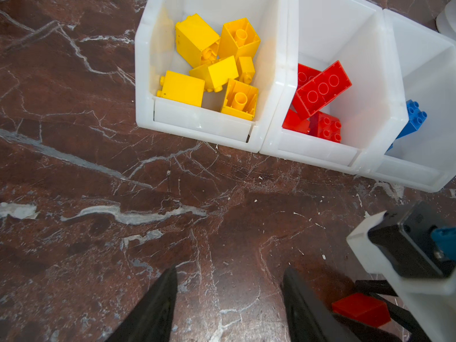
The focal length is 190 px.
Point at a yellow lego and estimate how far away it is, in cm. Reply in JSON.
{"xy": [197, 38], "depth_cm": 20.7}
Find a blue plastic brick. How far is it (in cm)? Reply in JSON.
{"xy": [417, 116], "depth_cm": 24.7}
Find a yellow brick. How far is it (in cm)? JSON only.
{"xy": [218, 71], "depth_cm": 18.6}
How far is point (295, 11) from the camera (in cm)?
18.8
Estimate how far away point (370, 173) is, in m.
0.218
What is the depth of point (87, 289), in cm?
15.9
